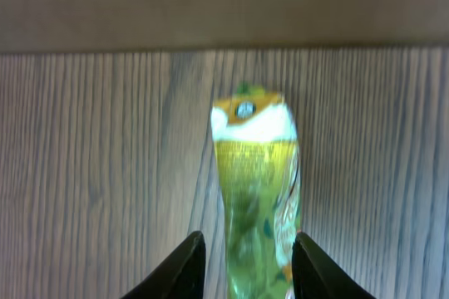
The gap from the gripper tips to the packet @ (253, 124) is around 56 millimeters.
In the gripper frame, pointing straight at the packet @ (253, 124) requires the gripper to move up.
